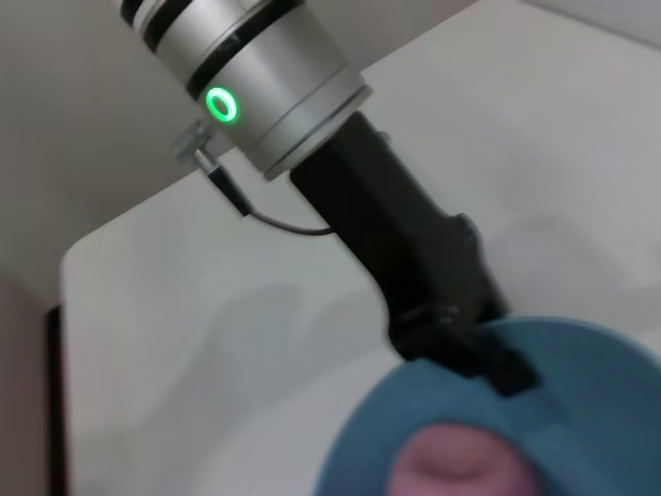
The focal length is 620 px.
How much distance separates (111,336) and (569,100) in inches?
18.88

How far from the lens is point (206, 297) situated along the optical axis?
584mm

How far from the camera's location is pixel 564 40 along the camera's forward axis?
2.079 feet

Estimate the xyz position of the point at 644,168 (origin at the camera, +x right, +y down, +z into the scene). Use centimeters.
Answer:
(23.4, -6.1, 48.2)

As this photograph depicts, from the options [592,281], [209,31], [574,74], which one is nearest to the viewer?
[209,31]

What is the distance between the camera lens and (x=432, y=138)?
61.4 cm

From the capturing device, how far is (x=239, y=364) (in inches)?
19.94

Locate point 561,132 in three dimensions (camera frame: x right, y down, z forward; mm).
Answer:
(195, -102, 550)

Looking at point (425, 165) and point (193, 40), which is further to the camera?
point (425, 165)

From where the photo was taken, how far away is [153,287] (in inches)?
24.62

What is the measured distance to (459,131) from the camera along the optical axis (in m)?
0.606

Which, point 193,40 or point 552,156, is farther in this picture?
point 552,156

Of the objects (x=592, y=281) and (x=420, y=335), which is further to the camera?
(x=592, y=281)

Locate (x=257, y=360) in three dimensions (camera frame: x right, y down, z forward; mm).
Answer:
(-64, 89, 502)

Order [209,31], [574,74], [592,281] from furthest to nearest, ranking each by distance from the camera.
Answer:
[574,74] > [592,281] > [209,31]

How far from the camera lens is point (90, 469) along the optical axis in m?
0.496

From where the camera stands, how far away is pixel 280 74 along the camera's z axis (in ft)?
0.955

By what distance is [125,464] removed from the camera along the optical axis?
0.484 metres

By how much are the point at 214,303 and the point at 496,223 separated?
0.259m

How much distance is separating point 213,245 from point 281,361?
191mm

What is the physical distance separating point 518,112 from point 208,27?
0.382m

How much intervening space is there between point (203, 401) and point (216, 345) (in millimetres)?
55

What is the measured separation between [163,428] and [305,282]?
163mm
